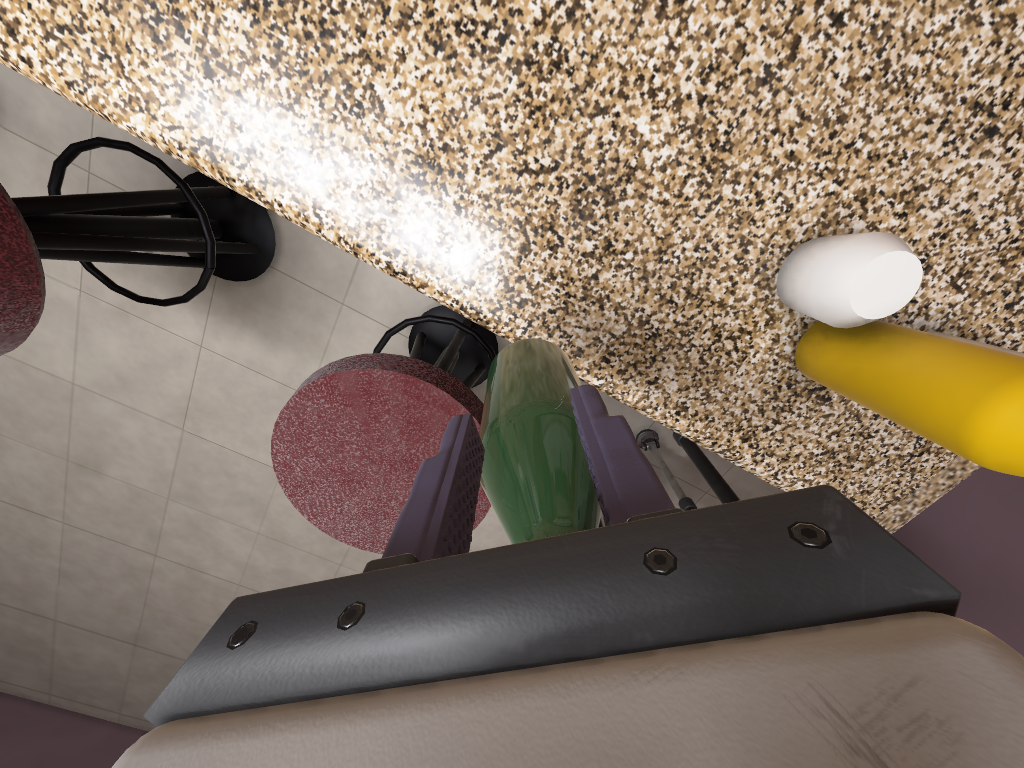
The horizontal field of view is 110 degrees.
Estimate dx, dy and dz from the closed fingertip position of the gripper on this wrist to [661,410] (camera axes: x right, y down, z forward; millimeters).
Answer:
(190, 19, 318)

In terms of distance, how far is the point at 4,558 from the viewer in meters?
1.961

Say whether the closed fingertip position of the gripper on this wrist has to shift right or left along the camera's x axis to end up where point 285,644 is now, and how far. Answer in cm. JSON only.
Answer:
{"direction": "left", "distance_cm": 4.2}

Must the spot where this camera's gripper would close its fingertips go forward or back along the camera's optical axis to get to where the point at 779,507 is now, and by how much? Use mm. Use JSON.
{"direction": "back", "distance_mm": 96}

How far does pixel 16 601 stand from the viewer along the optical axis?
210.2cm

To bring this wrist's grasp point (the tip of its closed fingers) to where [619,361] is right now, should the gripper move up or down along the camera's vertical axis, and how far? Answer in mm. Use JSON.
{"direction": "up", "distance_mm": 43}

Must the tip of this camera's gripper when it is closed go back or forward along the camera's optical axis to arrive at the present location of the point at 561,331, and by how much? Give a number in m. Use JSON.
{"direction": "forward", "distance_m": 0.279}

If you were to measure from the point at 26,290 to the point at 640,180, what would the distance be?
991mm

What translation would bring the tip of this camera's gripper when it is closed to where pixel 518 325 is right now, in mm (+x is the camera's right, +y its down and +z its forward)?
(2, -85, 277)

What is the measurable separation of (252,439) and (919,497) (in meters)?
2.085

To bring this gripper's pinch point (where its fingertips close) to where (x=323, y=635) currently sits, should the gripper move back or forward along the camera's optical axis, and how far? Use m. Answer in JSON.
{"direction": "back", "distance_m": 0.094}

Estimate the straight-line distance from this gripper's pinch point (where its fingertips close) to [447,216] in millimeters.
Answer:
311

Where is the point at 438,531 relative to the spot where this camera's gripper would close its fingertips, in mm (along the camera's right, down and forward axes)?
(-24, 22, -61)

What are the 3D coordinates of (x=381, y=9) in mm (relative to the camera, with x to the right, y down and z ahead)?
(-116, -332, 318)

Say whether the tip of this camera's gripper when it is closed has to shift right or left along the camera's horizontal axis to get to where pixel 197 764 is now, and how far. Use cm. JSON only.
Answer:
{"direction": "left", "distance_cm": 4.5}

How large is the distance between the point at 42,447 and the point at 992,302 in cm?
302.7

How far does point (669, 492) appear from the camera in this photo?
1.699 m

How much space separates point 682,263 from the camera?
39.7 centimetres

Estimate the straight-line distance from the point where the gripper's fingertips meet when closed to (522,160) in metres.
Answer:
0.319

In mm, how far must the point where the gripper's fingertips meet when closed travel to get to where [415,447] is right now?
568
